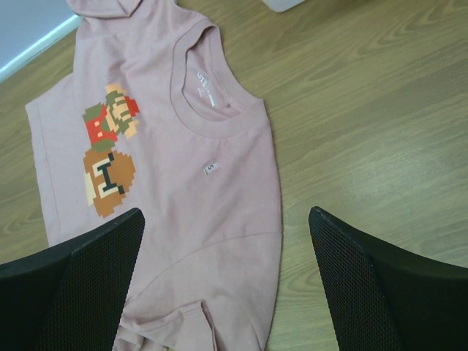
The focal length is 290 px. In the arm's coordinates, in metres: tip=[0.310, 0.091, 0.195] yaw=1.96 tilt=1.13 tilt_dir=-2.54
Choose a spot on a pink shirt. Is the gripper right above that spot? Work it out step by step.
Pink shirt: at (151, 128)
Spot straight below the gripper: (298, 226)
Gap right in the image ~ -0.199 m
Gap up in the image ~ 0.144 m
Image right, in the arm's axes = (cos(yaw), sin(yaw)) = (cos(1.96), sin(1.96)) = (-0.379, 0.925)
Image up, in the arm's axes = (-sin(yaw), cos(yaw)) = (-0.925, -0.379)
Move = gap right * image right + gap up * image up = -0.199 * (-0.379, 0.925) + 0.144 * (-0.925, -0.379) = (-0.058, -0.239) m
Target = tip + move = (0.310, 0.091) + (-0.058, -0.239) = (0.252, -0.148) m
Distance to move = sqrt((-0.058)**2 + (-0.239)**2) = 0.246 m
Lined up (within 0.02 m)? 0.246 >= 0.02, so no
